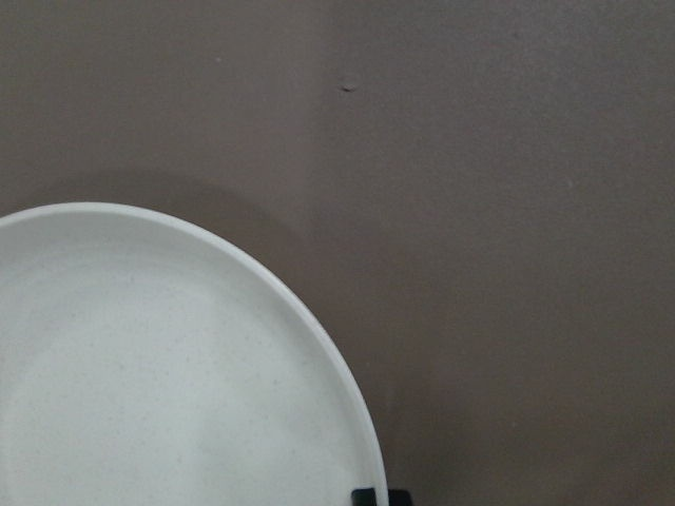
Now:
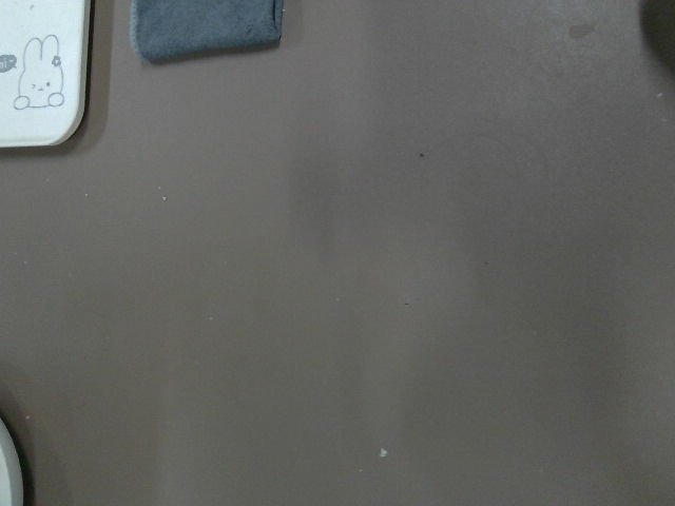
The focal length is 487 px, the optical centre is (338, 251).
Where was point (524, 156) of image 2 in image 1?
out of view
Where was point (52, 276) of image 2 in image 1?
out of view
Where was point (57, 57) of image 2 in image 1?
out of view
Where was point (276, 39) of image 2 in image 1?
out of view
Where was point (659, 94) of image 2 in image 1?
out of view
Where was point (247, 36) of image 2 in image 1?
out of view
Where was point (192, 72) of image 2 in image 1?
out of view
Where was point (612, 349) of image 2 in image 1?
out of view
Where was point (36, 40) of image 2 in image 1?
out of view
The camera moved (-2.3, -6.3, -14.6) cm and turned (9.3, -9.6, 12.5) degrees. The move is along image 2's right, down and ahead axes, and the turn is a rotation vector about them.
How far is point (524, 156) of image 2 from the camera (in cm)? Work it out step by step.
Same point in image 1: out of view, so can't triangulate
Depth ≈ 28.8 cm
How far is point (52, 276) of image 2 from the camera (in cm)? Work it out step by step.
Same point in image 1: out of view, so can't triangulate
Depth ≈ 41.5 cm
